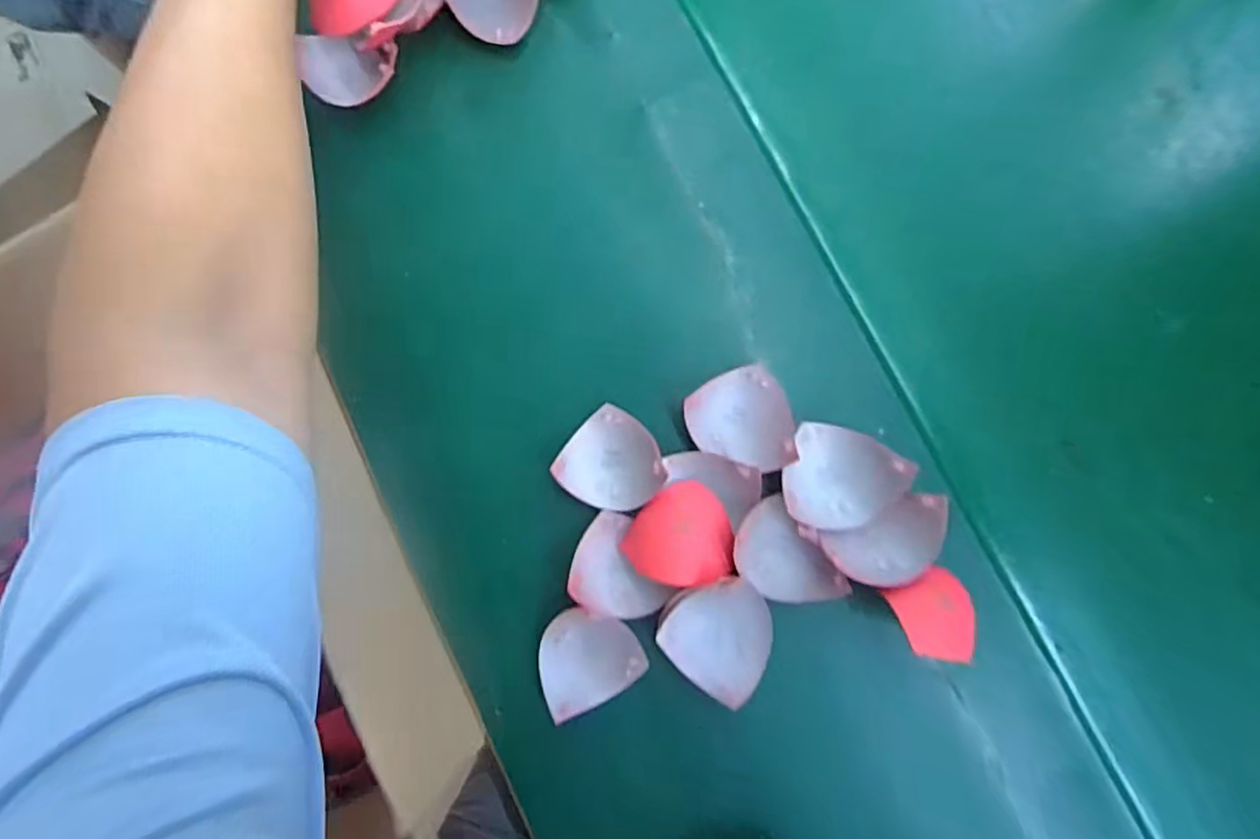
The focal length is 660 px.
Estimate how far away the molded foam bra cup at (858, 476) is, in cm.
34.5
